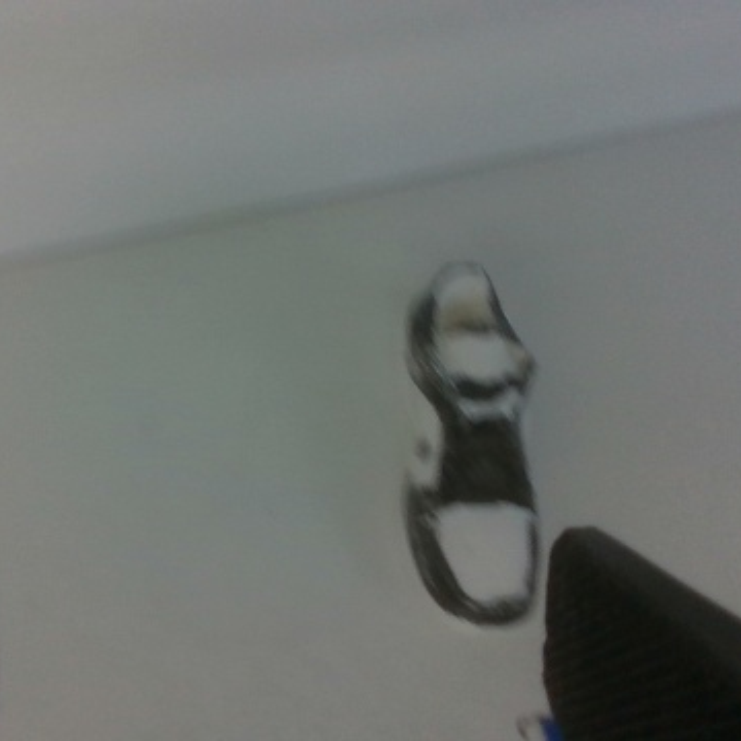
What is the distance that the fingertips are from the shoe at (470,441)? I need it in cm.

27.1

